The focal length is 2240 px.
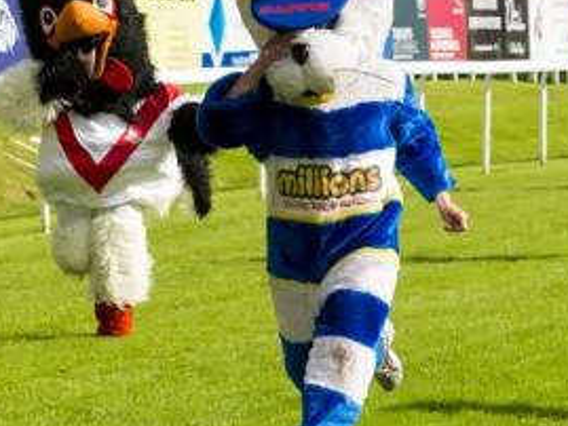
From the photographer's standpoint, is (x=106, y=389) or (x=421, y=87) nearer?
(x=106, y=389)

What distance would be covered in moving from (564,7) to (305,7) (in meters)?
23.5

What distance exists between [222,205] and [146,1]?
6.76 feet

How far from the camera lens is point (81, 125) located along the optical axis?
1147cm

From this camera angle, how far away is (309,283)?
24.4ft

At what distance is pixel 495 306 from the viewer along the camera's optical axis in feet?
42.4

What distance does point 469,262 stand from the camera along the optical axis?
15587 mm

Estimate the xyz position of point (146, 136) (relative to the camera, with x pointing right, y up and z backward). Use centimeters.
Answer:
(-70, 39, -1151)

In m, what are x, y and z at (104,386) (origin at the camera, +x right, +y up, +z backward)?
(-0.80, -0.78, -10.10)

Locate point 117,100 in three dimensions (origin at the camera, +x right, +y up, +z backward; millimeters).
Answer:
(-851, 577, -11496)

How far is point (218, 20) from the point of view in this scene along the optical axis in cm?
2196

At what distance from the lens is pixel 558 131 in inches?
1414

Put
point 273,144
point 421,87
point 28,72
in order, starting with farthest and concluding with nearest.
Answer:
1. point 421,87
2. point 28,72
3. point 273,144

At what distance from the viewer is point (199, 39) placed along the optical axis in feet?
71.4

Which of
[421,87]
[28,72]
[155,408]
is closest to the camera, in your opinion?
[155,408]

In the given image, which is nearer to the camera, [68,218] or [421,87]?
[68,218]

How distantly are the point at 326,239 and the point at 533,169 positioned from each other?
20749 millimetres

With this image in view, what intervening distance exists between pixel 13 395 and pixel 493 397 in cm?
212

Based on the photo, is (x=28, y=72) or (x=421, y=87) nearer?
(x=28, y=72)

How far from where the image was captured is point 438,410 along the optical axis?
9265 mm

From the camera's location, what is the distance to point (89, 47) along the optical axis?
1123 centimetres

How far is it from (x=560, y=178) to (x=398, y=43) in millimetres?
2428

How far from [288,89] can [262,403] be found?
8.14 ft
